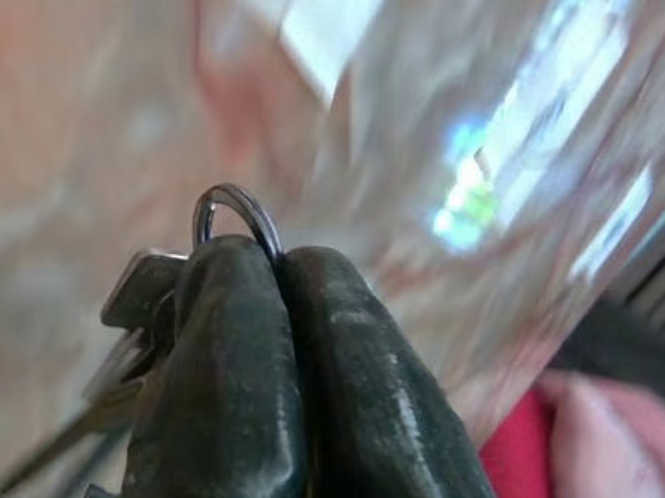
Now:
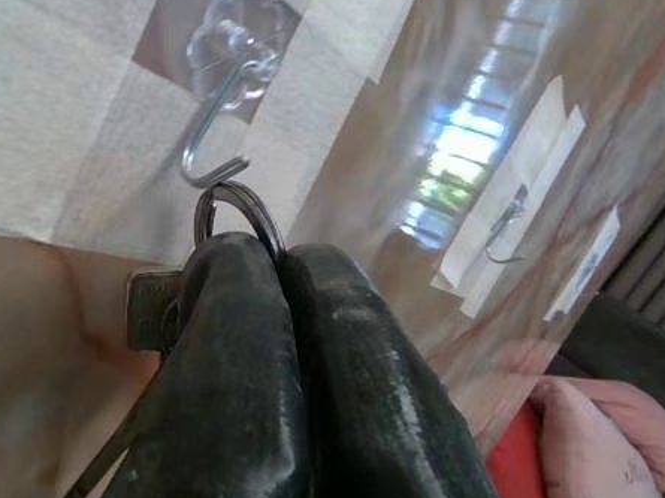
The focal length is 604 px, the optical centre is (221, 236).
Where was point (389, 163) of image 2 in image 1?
[444, 1]
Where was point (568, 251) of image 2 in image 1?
[594, 195]
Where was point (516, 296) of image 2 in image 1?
[541, 225]
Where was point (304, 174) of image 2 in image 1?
out of view
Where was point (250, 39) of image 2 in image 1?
out of view
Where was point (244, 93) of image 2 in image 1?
out of view
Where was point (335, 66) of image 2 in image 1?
out of view
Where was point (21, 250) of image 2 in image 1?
out of view
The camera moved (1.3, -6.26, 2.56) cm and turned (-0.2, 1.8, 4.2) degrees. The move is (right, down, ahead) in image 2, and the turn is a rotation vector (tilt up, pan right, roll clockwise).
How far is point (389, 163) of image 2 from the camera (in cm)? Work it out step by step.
Same point in image 1: (444, 1)
Lens distortion: small
With the camera's turn undone = (444, 1) rotated by (0.2, -1.8, -4.2) degrees = (405, -14)
Disparity in y = -14 − 163 = -177 px
Pixels from centre = -14 − 236 = -250 px
Depth = (focal length × move down − pixels from centre × move ahead) ÷ disparity = (604 × (-6.26) − (-250) × 2.56) ÷ (-177) = (-3781.04 − (-640)) ÷ (-177) = -3141.04 ÷ (-177) = 17.7 cm
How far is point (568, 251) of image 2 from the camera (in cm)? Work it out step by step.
Same point in image 1: (594, 195)
Lens distortion: small
With the camera's turn undone = (594, 195) rotated by (0.2, -1.8, -4.2) degrees = (564, 168)
Disparity in y = 168 − 251 = -83 px
Pixels from centre = 168 − 236 = -68 px
Depth = (focal length × move down − pixels from centre × move ahead) ÷ disparity = (604 × (-6.26) − (-68) × 2.56) ÷ (-83) = (-3781.04 − (-174.08)) ÷ (-83) = -3606.96 ÷ (-83) = 43.5 cm
